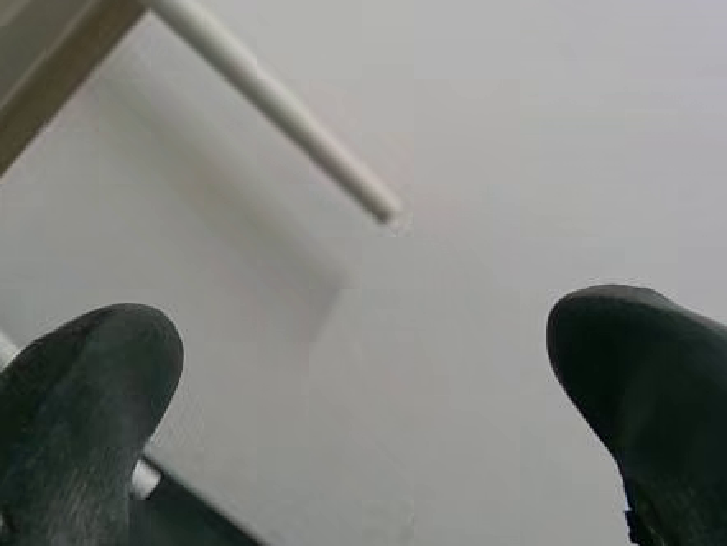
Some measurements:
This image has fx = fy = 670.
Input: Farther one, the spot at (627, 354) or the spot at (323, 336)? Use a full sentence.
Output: Looking at the spot at (627, 354) and the spot at (323, 336), the one further back is the spot at (323, 336).
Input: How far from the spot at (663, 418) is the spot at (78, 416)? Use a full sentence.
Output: The spot at (78, 416) and the spot at (663, 418) sit about 6.7 centimeters from each other.
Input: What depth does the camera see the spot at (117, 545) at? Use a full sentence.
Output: The range from the camera to the spot at (117, 545) is 7.9 centimeters.
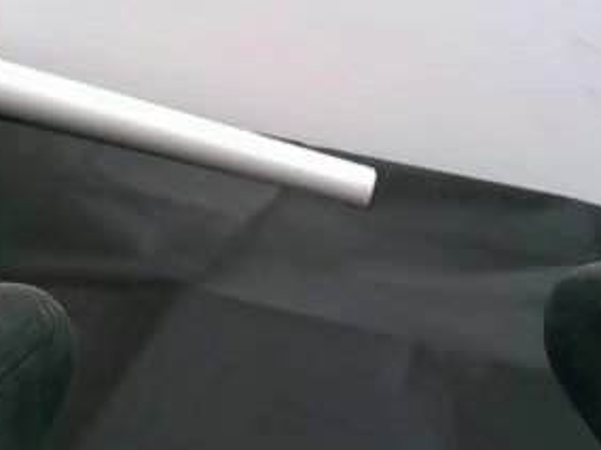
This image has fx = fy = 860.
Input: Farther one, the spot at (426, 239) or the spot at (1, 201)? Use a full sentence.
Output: Looking at the spot at (426, 239) and the spot at (1, 201), the one further back is the spot at (426, 239).
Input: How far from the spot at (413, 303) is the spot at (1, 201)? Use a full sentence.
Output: The spot at (1, 201) and the spot at (413, 303) sit about 18.8 centimeters from each other.
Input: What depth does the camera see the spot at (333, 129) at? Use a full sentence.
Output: The range from the camera to the spot at (333, 129) is 57.1 centimeters.
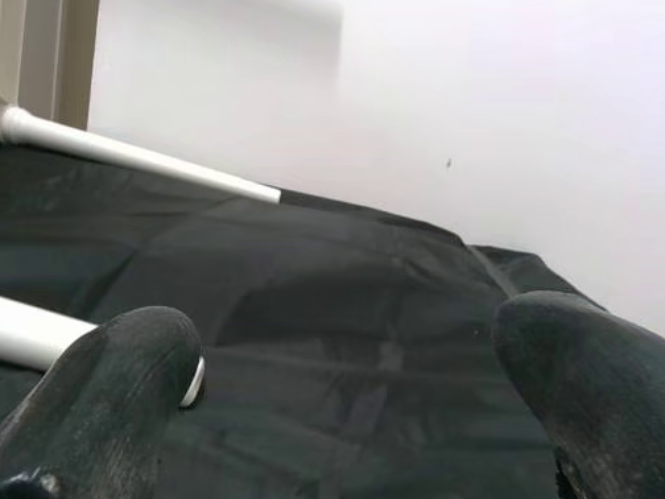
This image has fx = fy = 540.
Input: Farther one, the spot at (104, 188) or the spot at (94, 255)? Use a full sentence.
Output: Looking at the spot at (104, 188) and the spot at (94, 255), the one further back is the spot at (104, 188).
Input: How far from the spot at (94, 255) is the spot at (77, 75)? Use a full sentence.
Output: The spot at (77, 75) and the spot at (94, 255) sit about 50.5 centimeters from each other.
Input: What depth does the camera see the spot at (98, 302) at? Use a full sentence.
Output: The range from the camera to the spot at (98, 302) is 29.6 centimeters.
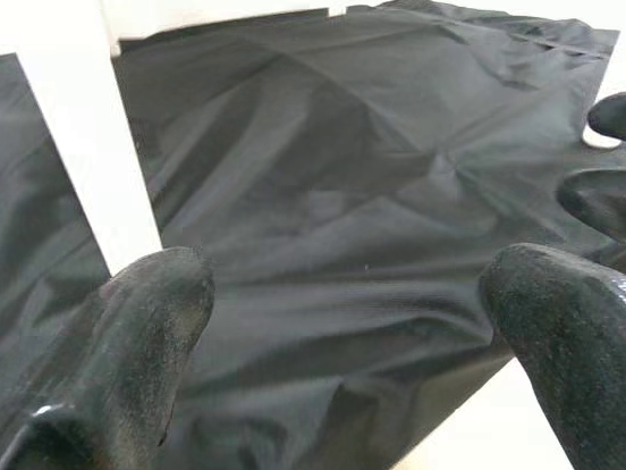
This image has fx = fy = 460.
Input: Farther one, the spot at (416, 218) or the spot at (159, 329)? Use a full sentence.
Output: Looking at the spot at (416, 218) and the spot at (159, 329), the one further back is the spot at (416, 218).
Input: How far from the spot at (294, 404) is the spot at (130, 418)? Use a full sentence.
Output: The spot at (130, 418) and the spot at (294, 404) sit about 13.0 centimeters from each other.
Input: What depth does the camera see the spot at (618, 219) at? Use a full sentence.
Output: The range from the camera to the spot at (618, 219) is 17.0 centimeters.
